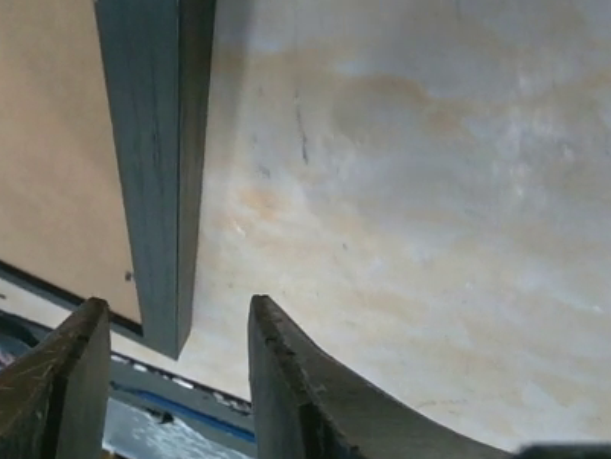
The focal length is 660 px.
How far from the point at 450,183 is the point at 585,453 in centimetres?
9.8

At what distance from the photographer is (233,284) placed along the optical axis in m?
0.218

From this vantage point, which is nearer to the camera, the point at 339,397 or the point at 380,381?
the point at 339,397

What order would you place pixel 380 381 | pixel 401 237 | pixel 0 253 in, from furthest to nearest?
pixel 0 253 → pixel 380 381 → pixel 401 237

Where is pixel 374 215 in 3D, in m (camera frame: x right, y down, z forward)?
(0.015, -0.003, 0.151)

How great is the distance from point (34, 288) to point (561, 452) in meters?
0.280

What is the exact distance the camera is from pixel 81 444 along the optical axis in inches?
3.67

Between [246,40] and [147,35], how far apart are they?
0.019 metres

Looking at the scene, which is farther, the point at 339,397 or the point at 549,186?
the point at 549,186

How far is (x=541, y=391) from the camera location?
7.90 inches

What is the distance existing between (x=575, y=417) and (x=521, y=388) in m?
0.018

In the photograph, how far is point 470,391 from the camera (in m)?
0.222

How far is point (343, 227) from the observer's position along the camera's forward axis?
0.526ft

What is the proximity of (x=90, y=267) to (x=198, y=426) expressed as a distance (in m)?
0.236

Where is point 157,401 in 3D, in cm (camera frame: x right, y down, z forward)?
(-10.1, 11.7, 44.1)

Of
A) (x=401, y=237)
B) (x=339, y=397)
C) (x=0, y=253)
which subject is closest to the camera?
(x=339, y=397)

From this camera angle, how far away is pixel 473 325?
0.180m

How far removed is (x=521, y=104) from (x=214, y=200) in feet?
0.287

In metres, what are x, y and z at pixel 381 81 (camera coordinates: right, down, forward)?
(0.012, -0.025, 0.113)

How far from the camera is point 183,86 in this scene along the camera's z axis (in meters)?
0.115

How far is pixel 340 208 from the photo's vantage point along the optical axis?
0.153 m

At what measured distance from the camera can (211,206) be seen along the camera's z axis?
0.176 metres

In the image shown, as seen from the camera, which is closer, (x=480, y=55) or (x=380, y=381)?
(x=480, y=55)
